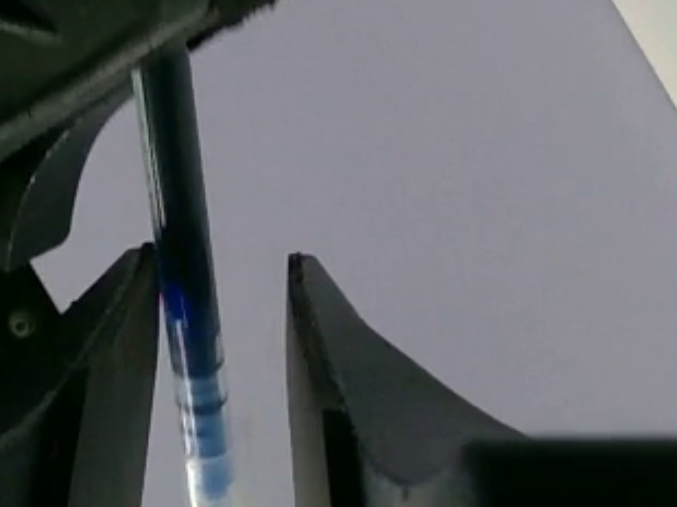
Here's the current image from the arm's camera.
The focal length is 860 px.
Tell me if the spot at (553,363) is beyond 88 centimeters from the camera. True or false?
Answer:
false
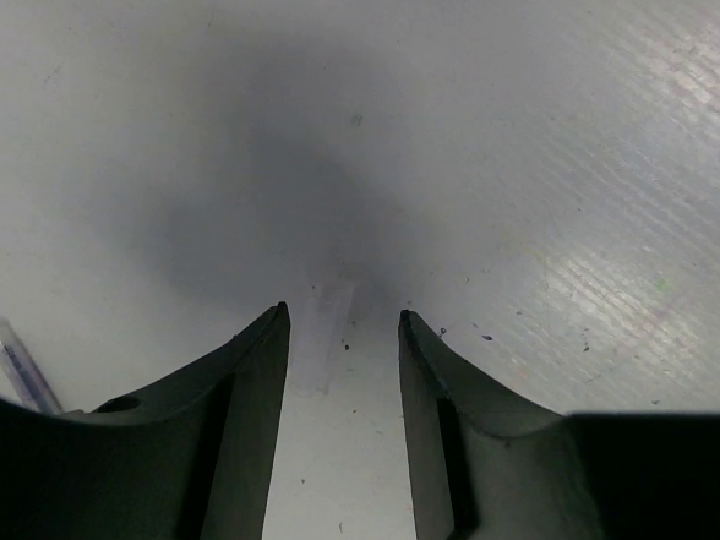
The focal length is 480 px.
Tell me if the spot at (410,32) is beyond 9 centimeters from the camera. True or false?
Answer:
true
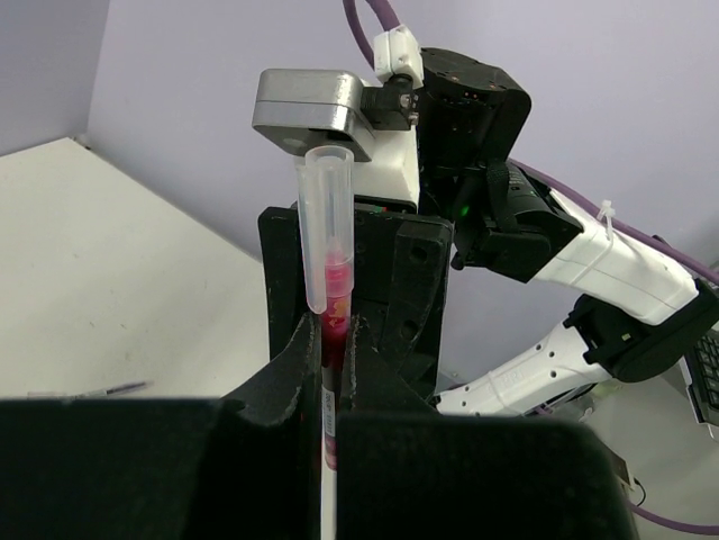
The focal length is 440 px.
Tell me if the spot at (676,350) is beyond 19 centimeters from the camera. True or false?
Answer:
true
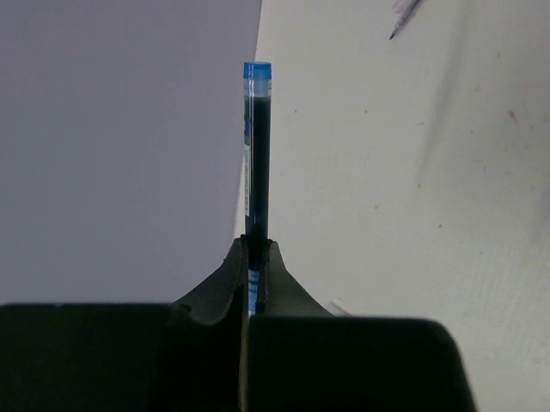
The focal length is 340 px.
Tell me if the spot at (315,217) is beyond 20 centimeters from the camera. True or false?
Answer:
true
